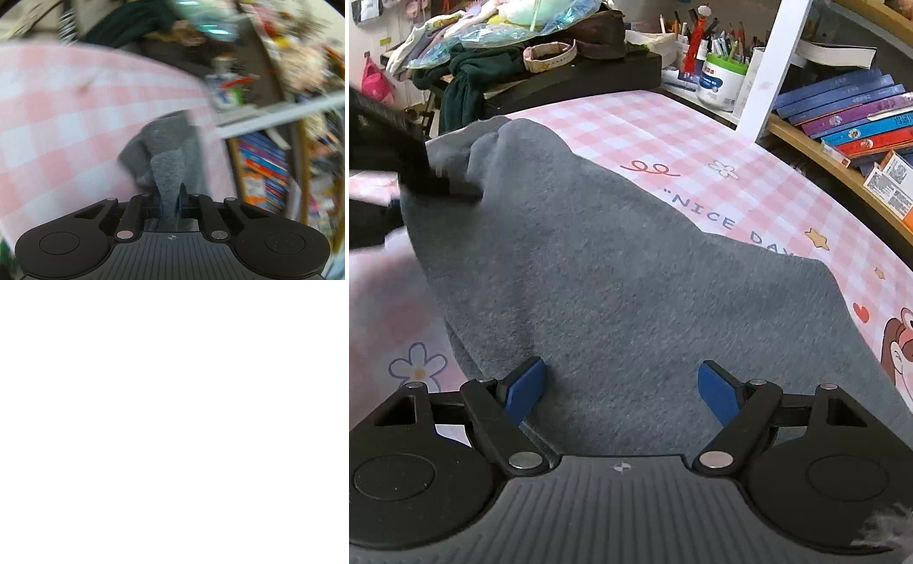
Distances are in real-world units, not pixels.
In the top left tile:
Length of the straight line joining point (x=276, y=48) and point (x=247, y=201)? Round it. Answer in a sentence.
Between point (x=276, y=48) and point (x=247, y=201), the distance is 62 cm.
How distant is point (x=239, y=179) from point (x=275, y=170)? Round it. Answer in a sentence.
The segment joining point (x=275, y=170) and point (x=239, y=179) has a length of 18 cm.
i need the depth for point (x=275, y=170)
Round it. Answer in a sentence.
From the viewpoint of this photo, point (x=275, y=170) is 58 cm away.
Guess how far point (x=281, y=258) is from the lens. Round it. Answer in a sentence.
In camera coordinates, point (x=281, y=258) has a depth of 4 cm.
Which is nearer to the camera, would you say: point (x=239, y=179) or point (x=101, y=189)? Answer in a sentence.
Checking point (x=239, y=179) against point (x=101, y=189), the one with less depth is point (x=101, y=189).
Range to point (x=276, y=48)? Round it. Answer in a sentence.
Point (x=276, y=48) has a depth from the camera of 40 cm.
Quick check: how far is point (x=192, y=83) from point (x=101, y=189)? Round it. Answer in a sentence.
Taking depth into account, point (x=192, y=83) and point (x=101, y=189) are 39 cm apart.
